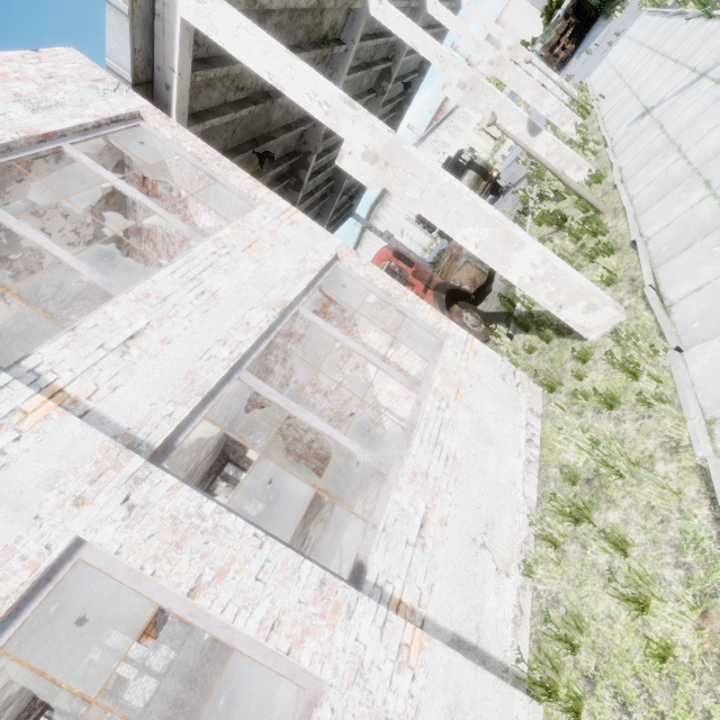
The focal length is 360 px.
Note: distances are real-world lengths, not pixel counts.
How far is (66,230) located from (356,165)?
4.76 m

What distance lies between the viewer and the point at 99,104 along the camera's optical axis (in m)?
4.96

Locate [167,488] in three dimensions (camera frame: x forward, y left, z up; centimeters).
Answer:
(281, 151, -101)

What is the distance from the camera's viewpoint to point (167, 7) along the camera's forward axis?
492 centimetres

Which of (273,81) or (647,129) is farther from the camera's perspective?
(647,129)

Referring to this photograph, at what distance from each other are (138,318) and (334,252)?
293 centimetres

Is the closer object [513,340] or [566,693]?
[566,693]

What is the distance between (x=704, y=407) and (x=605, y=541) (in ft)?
5.28

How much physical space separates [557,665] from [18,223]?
6747mm

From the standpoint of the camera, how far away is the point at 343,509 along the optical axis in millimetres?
7559

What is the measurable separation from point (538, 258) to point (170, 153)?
227 inches

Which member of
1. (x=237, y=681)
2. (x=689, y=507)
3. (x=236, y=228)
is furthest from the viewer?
(x=237, y=681)

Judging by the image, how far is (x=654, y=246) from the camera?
19.0 feet

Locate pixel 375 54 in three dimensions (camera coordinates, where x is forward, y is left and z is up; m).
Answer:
(13.48, -0.57, 11.44)

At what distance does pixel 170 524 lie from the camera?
2701 mm

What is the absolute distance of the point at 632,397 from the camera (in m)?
4.38

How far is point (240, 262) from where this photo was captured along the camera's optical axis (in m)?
4.60

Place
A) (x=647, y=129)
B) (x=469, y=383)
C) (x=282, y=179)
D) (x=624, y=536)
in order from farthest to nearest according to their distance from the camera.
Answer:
(x=282, y=179) → (x=647, y=129) → (x=469, y=383) → (x=624, y=536)

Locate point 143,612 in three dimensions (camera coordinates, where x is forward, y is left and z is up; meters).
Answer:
(55.31, 33.27, -38.81)

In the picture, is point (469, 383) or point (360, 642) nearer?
point (360, 642)

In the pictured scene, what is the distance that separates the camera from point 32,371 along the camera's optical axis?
299cm

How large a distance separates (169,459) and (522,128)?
11.7m

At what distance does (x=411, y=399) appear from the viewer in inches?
284
